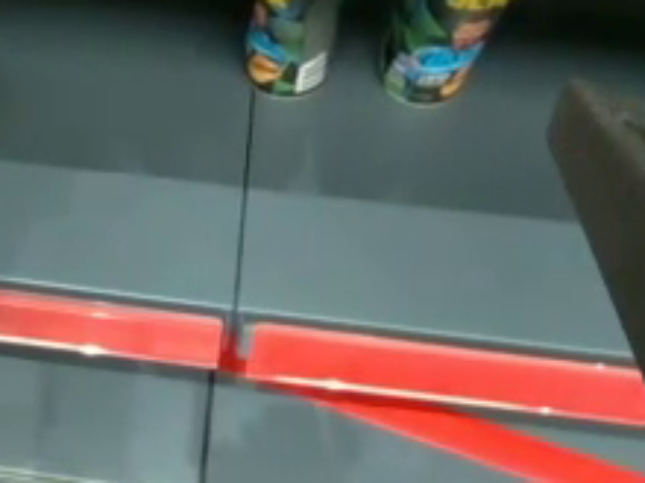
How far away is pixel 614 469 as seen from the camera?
3.206 ft

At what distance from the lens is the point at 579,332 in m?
0.639

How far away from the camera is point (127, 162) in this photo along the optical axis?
0.639m

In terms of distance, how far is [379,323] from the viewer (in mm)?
618

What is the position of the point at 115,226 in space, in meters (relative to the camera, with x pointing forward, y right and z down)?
(0.618, -0.134, -0.008)

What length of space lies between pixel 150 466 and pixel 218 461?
6.4cm

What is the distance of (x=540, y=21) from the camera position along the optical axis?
738mm

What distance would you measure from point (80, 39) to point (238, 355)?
0.258m

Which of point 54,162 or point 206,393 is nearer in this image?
point 54,162

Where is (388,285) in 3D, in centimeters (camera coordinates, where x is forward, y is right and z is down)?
(63.1, 4.1, 2.8)

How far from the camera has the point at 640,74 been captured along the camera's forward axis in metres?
0.728

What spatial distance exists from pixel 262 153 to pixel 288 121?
3.3 cm

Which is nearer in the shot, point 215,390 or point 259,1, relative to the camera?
point 259,1

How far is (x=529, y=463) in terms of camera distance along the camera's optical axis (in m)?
0.967

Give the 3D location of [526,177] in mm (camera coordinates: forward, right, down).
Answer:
(681, 136, -45)

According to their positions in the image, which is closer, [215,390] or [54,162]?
[54,162]

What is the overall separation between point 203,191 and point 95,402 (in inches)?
14.78

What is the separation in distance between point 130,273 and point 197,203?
0.222 feet

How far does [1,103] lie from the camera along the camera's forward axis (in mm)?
645

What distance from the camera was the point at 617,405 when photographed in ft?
2.163
